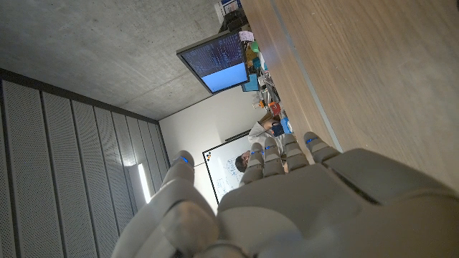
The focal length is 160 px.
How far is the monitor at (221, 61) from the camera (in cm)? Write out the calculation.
Actual span: about 36.1 cm
Edge pixels: (192, 72), (244, 53)
Span in the image = sqrt((244 - 192)^2 + (72 - 53)^2) = 55 px
Distance from the camera = focal length * actual span / span in the image = 160 * 36.1 / 55 = 105.0 cm
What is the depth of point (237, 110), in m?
2.497
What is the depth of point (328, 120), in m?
0.302
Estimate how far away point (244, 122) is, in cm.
246.2
